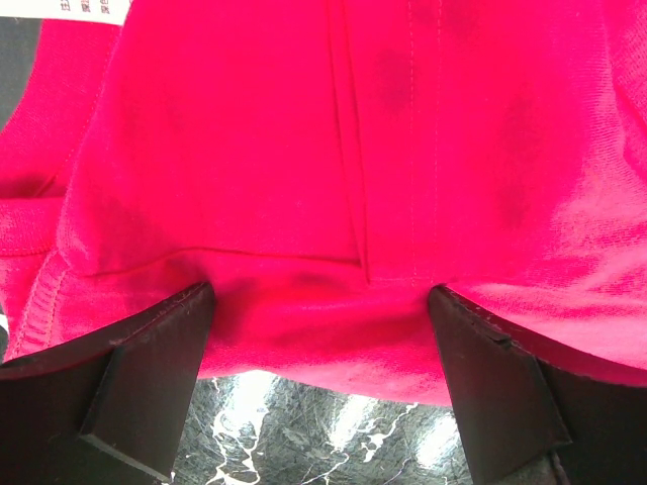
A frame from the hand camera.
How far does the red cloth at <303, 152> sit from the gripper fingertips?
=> ~0.06 m
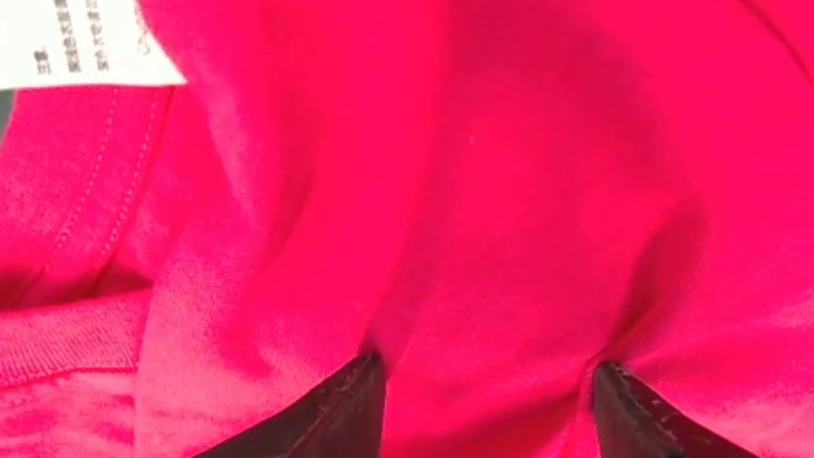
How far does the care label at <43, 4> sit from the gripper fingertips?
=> ~0.11 m
